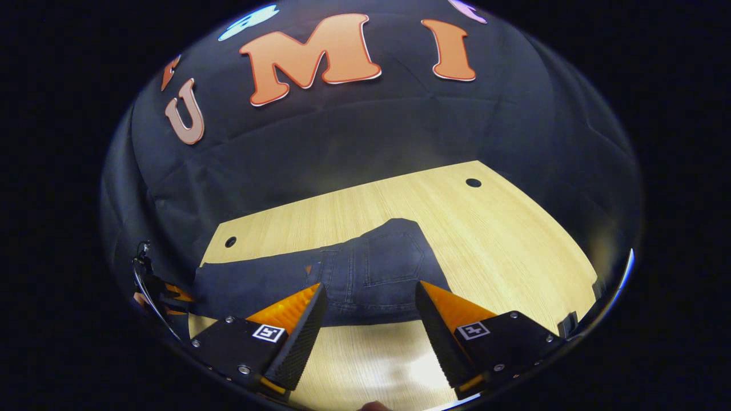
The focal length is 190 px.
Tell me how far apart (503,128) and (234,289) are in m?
1.067

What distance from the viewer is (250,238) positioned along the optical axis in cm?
51.2

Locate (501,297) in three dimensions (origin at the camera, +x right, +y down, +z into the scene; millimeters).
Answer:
(252, 184, 235)

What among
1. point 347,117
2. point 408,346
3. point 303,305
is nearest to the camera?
point 303,305

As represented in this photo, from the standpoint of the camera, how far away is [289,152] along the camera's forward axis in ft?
1.573

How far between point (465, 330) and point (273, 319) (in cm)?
10.8

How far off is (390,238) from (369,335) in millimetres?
214

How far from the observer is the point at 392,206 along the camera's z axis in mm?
501

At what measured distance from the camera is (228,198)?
0.546 m

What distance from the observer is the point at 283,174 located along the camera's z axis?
535mm

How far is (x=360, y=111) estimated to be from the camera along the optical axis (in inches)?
16.52

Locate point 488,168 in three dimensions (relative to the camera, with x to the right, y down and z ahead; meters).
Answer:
(0.467, -0.179, 0.573)

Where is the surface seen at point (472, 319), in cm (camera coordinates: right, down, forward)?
(6.2, 7.3, 7.6)

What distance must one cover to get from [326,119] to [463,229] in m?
0.468

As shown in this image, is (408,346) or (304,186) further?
(304,186)

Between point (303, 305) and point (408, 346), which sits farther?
point (408, 346)

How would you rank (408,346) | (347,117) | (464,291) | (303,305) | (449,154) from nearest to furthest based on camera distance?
(303,305) → (408,346) → (464,291) → (347,117) → (449,154)

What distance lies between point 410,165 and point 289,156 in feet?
1.286

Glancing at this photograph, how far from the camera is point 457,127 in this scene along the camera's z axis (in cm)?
49.0

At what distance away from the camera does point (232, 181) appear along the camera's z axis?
19.79 inches

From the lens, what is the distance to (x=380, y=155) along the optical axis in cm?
54.2

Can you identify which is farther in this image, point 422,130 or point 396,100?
point 422,130

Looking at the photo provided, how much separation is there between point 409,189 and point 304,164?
0.334 m
